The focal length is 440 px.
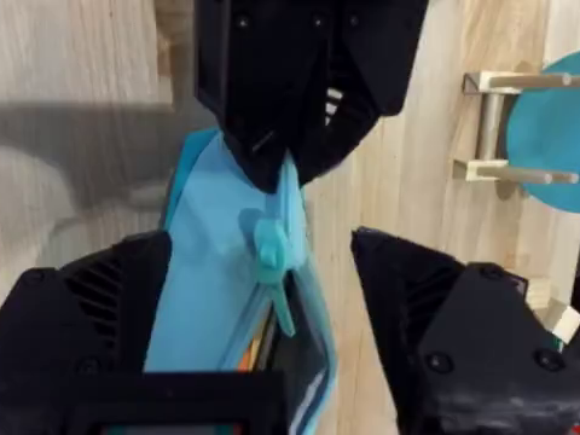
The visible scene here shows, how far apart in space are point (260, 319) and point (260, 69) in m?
0.118

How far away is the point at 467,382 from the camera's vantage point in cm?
10.7

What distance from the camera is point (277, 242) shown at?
0.203m

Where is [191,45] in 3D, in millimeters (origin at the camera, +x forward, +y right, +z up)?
(262, -60, 104)

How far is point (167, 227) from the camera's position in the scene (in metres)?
0.261

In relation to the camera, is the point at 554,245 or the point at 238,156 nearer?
the point at 238,156

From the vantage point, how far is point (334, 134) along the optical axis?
8.06 inches

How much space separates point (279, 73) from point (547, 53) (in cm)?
32.4

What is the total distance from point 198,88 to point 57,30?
11.0cm

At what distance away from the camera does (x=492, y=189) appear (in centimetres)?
39.3

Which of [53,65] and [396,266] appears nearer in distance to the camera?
[396,266]

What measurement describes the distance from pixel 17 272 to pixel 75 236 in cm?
3.8

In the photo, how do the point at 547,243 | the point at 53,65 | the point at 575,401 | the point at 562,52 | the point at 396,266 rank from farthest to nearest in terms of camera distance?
1. the point at 547,243
2. the point at 562,52
3. the point at 53,65
4. the point at 396,266
5. the point at 575,401

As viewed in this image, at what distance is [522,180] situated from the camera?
327 millimetres

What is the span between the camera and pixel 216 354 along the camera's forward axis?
0.739ft

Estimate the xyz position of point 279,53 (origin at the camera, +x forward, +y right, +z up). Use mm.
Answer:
(158, -4, 59)

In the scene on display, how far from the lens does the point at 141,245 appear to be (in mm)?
165
